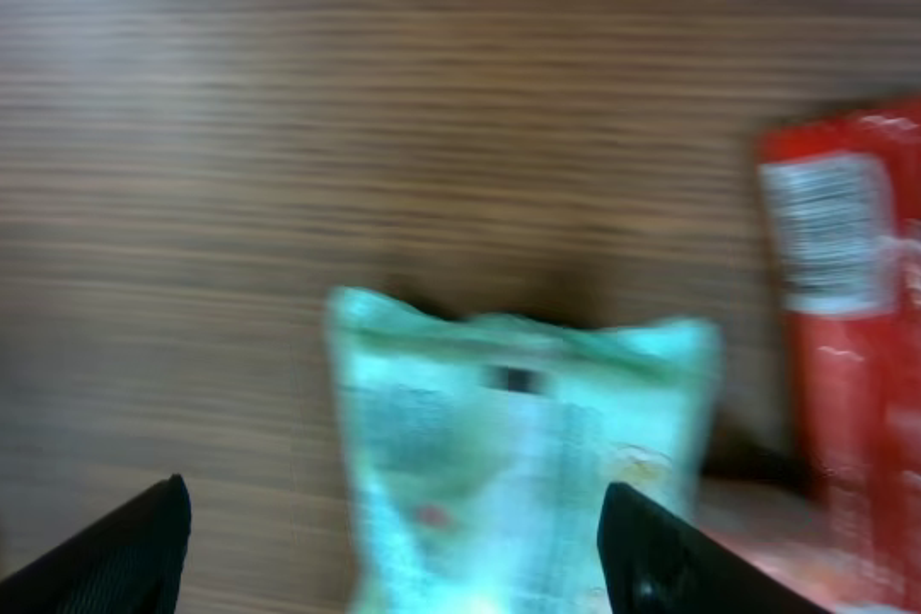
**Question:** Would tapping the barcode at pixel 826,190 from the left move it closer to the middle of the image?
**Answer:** No.

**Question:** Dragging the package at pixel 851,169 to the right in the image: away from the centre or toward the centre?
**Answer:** Away from the centre.

